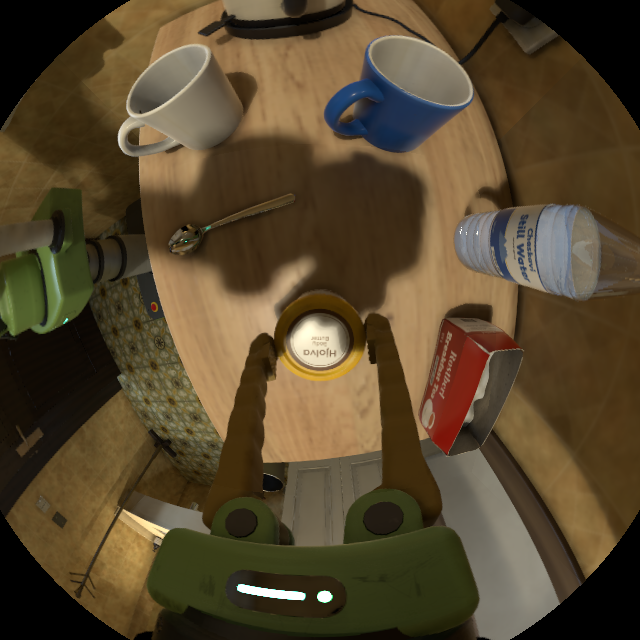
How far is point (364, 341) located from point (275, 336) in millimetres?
67

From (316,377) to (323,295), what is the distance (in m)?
0.066

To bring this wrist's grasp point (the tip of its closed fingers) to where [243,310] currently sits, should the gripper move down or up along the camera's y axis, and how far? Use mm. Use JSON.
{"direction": "up", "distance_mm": 24}

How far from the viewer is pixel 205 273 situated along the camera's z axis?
207mm

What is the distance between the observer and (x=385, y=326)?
150 millimetres

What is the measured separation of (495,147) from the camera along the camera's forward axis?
0.500 feet

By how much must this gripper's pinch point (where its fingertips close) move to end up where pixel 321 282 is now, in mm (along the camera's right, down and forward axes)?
(1, -50, 37)

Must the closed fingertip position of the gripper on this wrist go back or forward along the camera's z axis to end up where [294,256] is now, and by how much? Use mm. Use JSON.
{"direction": "forward", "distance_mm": 30}

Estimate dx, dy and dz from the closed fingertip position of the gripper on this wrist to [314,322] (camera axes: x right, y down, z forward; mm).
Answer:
(-4, -13, -10)

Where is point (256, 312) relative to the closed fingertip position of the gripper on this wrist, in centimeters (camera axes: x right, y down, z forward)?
(-6.4, -2.2, 4.7)

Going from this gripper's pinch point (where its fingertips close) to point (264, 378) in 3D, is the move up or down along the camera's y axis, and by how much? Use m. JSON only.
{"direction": "down", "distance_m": 0.020}

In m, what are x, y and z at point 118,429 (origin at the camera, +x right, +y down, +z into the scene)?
(-1.622, 0.881, 1.128)

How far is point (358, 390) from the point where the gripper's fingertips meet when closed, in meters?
0.109

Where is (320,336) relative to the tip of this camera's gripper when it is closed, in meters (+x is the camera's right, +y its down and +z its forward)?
(0.000, -0.002, -0.007)

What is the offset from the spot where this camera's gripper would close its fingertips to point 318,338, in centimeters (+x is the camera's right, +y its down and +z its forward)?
(-0.1, -0.1, -0.6)

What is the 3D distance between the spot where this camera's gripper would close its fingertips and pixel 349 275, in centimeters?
7.2

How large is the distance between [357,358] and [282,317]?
65 mm

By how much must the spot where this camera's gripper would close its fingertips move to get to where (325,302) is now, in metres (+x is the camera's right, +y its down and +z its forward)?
(0.004, -0.027, -0.016)

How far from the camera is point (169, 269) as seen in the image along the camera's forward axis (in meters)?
0.205

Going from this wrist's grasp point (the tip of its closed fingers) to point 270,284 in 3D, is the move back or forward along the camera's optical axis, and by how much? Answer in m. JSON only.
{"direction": "forward", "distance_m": 0.038}
